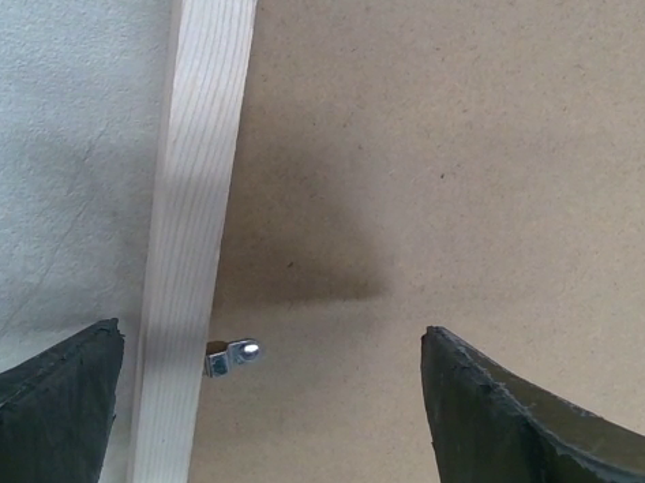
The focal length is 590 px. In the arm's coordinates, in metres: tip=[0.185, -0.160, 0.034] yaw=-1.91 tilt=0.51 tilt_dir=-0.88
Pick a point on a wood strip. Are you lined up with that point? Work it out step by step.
Wood strip: pixel (191, 105)
Spot straight below the gripper: (256, 300)
Gap right in the image ~ -0.015 m
Gap up in the image ~ 0.055 m
Image right, in the arm's axes = (cos(yaw), sin(yaw)) = (cos(-1.91), sin(-1.91)) = (-0.333, -0.943)
Image up, in the arm's axes = (-sin(yaw), cos(yaw)) = (0.943, -0.333)
Move = gap right * image right + gap up * image up = -0.015 * (-0.333, -0.943) + 0.055 * (0.943, -0.333) = (0.057, -0.004) m
New position = tip + move = (0.185, -0.160) + (0.057, -0.004) = (0.242, -0.164) m
Distance to move = sqrt(0.057**2 + (-0.004)**2) = 0.057 m
Lined up (within 0.02 m)? 0.057 >= 0.02, so no
